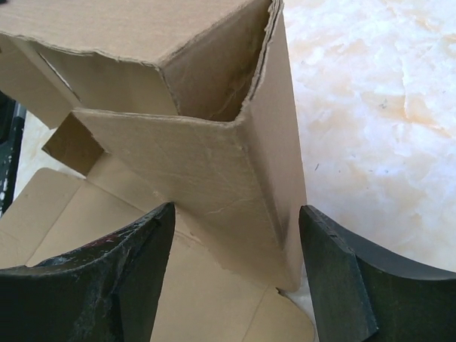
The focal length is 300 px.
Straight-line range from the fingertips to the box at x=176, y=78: 0.08 meters.
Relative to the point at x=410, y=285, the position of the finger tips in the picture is higher.
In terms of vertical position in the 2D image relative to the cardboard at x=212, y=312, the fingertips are further up.
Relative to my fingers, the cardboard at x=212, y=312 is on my left.
